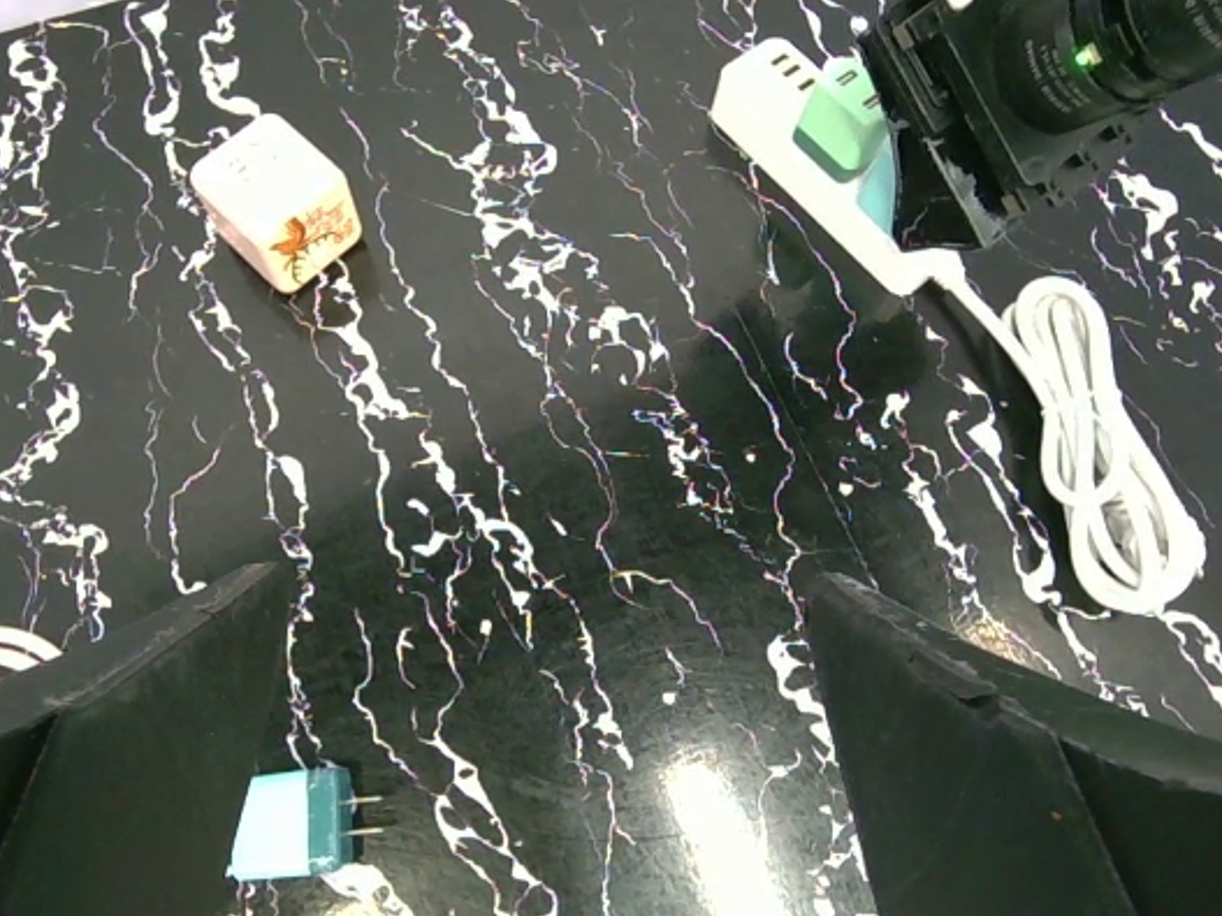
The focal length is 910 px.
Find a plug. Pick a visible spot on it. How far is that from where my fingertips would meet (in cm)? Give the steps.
Where the fingertips would meet: at (548, 601), depth: about 14.9 cm
Plug: at (295, 833), depth: about 36.5 cm
Ahead = object depth - fingertip depth = 36.5 - 14.9 = 21.6 cm
Right of the fingertips: about -10.5 cm
Down from the fingertips: about 12.3 cm
Straight-line distance = sqrt(ahead^2 + right^2 + down^2) = sqrt(21.6^2 + (-10.5)^2 + 12.3^2) = 27.0 cm
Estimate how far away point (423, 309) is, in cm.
47.8
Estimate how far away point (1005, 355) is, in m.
0.472
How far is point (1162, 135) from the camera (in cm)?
52.2
